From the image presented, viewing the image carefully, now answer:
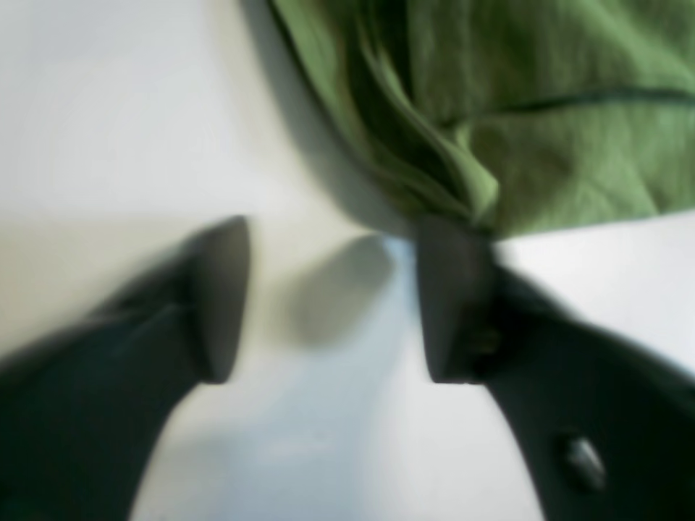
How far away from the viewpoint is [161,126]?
128 mm

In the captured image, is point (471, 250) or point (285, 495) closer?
point (471, 250)

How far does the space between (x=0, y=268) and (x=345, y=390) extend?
11.7 centimetres

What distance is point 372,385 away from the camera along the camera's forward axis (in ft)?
0.41

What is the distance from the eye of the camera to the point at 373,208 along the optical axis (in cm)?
13.0

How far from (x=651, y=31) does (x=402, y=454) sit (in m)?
0.15

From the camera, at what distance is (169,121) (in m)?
0.13

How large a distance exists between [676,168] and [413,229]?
0.10 meters

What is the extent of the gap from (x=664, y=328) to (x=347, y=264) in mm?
114

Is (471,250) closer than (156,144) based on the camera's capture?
Yes

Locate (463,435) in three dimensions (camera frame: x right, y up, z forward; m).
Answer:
(0.037, -0.056, 0.126)

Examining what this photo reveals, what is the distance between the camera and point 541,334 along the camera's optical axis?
2.80 inches

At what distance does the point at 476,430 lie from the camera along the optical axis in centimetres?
12.7

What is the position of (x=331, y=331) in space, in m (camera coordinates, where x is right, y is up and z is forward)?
(-0.005, -0.023, 0.127)

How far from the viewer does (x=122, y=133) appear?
0.13 meters

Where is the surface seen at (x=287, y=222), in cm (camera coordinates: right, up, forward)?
(-1.9, 1.2, 12.8)

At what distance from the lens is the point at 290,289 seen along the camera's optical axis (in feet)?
0.42

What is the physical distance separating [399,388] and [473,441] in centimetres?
2.9

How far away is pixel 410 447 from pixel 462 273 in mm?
71

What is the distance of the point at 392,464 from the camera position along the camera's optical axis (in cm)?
12.4

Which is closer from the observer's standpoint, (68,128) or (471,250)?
(471,250)
